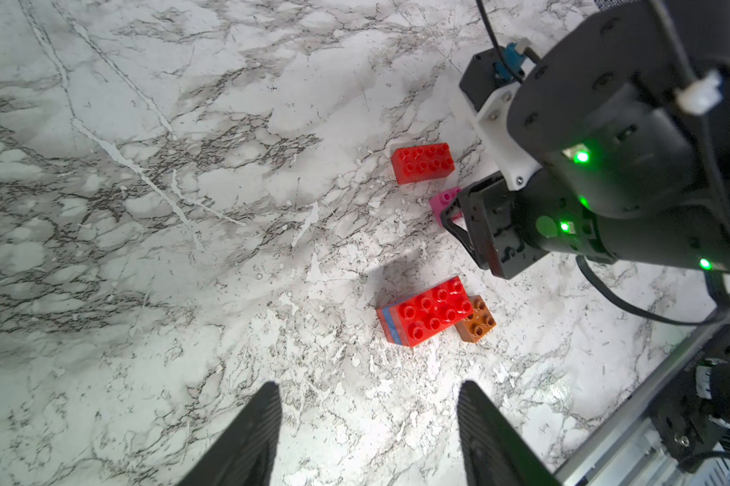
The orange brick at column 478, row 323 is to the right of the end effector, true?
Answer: Yes.
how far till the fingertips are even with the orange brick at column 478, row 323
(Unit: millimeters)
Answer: 153mm.
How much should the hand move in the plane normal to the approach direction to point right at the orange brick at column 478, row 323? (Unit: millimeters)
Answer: Right by 108mm, down by 119mm.
